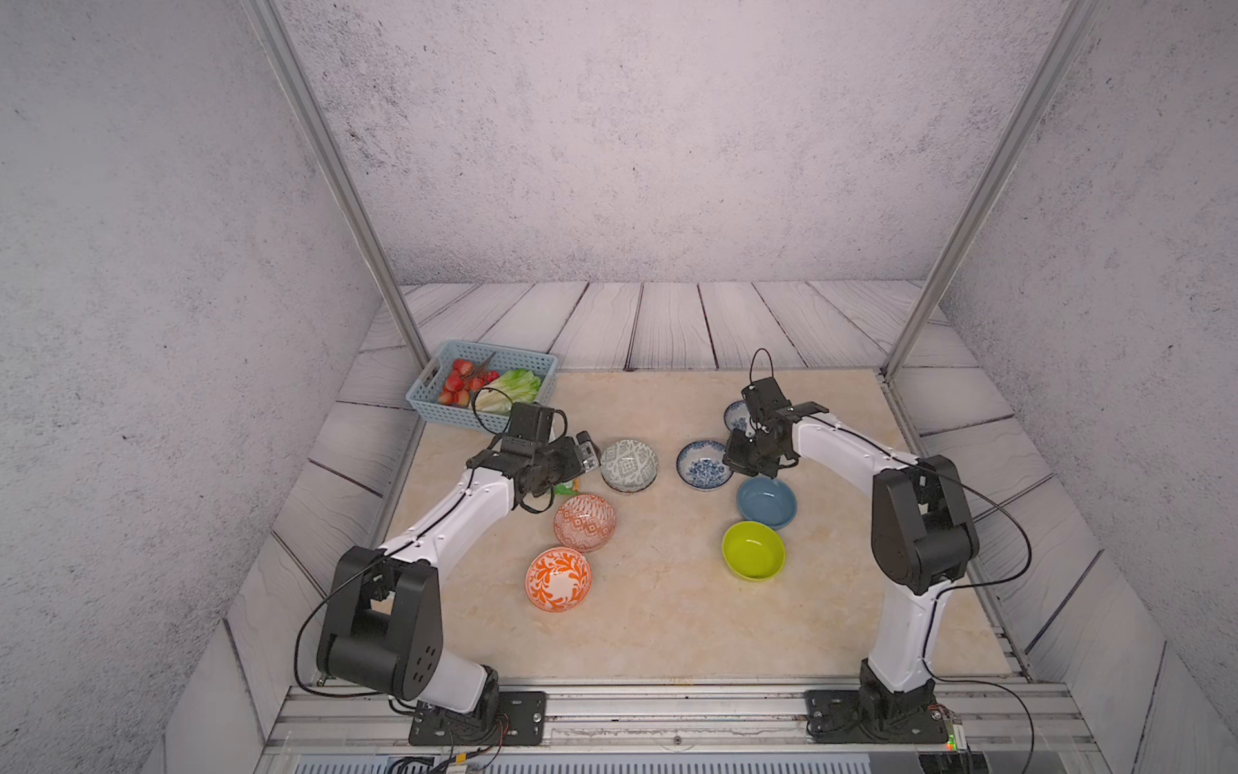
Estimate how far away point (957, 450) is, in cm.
103.8
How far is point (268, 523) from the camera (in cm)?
72.2
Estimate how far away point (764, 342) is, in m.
1.213
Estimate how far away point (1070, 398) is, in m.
0.764
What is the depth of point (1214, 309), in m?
0.567
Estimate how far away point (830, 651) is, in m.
0.815
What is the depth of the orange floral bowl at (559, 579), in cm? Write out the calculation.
Edge pixels: (559, 546), (559, 612)
Physical span ≈ 11.0 cm
Span in the image = 612 - 546 = 66 px
Focal length ≈ 490 px
Depth = focal length * physical span / span in the image = 490 * 11.0 / 66 = 81.7 cm
